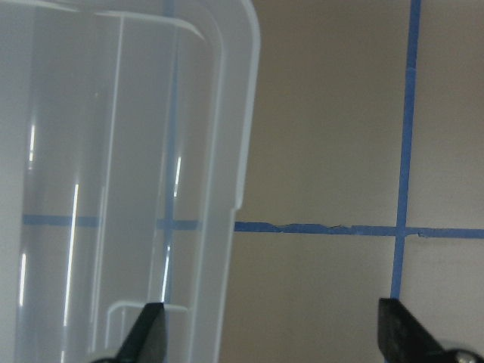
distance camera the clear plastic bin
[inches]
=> 13.3 in
